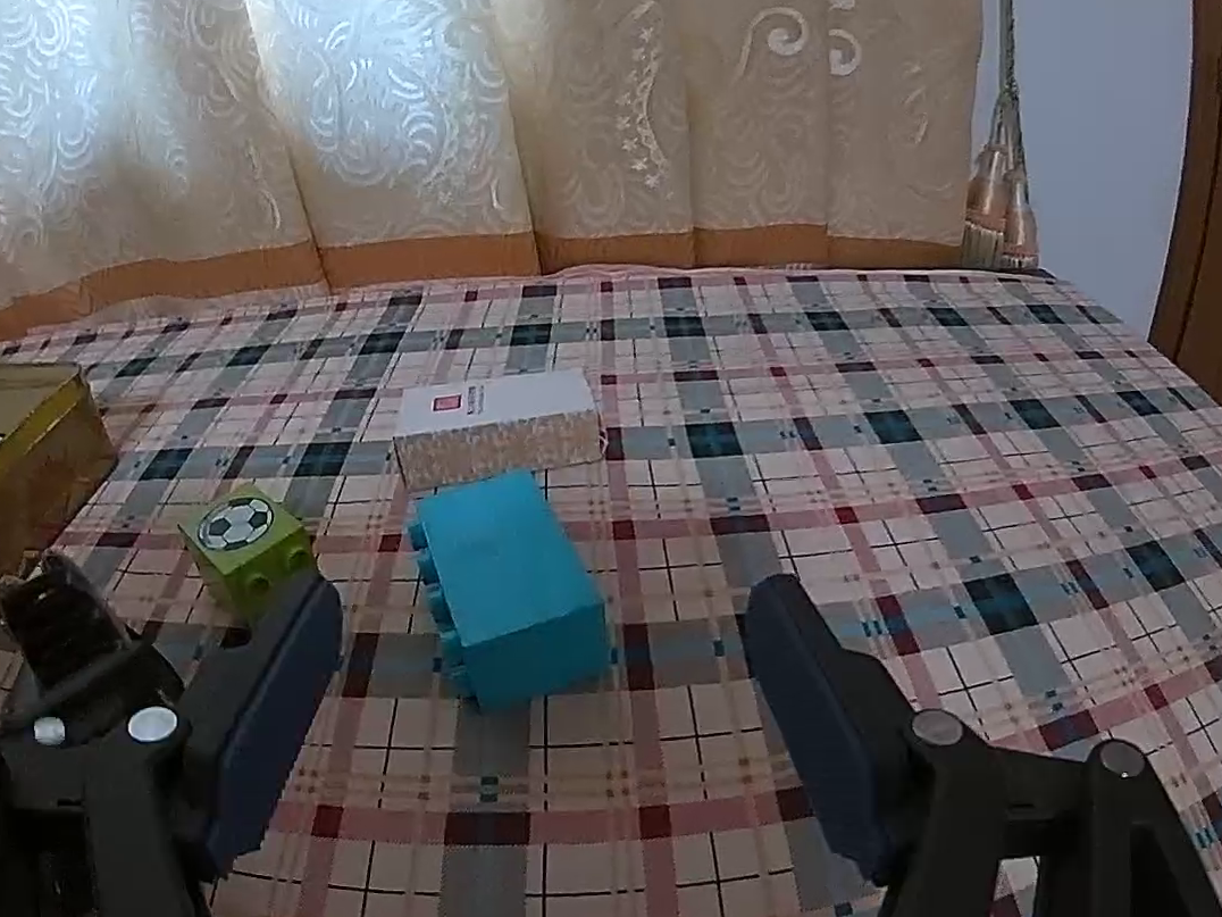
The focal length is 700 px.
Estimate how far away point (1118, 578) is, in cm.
18.6
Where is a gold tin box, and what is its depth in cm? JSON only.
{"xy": [0, 459], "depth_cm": 22.3}
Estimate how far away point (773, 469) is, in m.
0.27
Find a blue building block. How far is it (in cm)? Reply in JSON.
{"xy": [511, 601], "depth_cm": 17.8}
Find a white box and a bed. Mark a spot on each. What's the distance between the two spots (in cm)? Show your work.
White box: at (500, 431), depth ≈ 26.2 cm
Bed: at (988, 527), depth ≈ 22.2 cm
Offset across the image ≈ 18.8 cm
Depth offset = 26.2 - 22.2 = 4.0 cm
Total distance = √(offset across the image² + depth offset²) = √(18.8² + 4.0²) = 19.2 cm
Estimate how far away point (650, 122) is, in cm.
40.3
